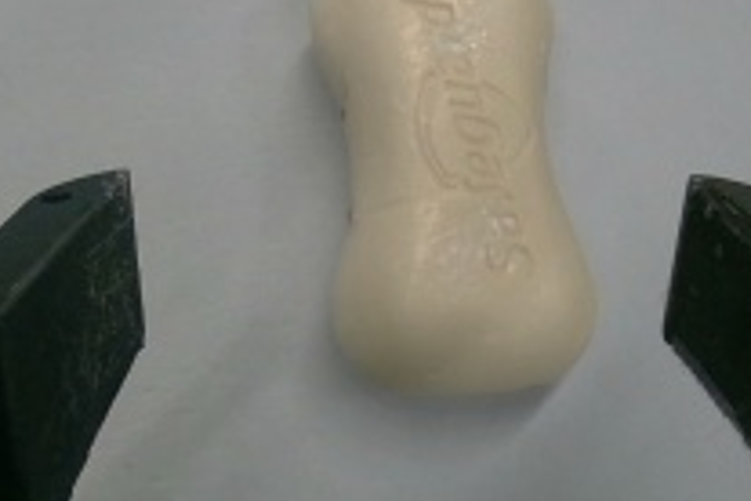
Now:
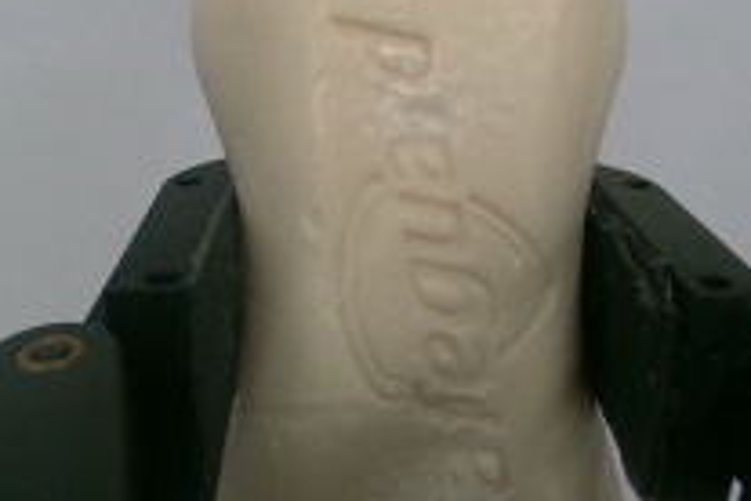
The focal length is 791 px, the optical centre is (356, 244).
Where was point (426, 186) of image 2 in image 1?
moved
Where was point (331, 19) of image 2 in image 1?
moved
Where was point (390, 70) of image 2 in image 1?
moved
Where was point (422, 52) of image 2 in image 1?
moved
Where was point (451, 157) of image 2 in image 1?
moved
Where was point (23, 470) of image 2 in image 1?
on the gripper
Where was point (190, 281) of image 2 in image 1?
on the gripper
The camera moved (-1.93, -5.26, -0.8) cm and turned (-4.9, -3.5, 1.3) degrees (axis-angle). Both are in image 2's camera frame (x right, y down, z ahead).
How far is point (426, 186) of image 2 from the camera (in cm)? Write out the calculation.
Match in image 1: it moved, so can't triangulate
Depth ≈ 7.3 cm
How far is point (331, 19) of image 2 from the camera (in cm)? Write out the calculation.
Match in image 1: it moved, so can't triangulate
Depth ≈ 7.2 cm
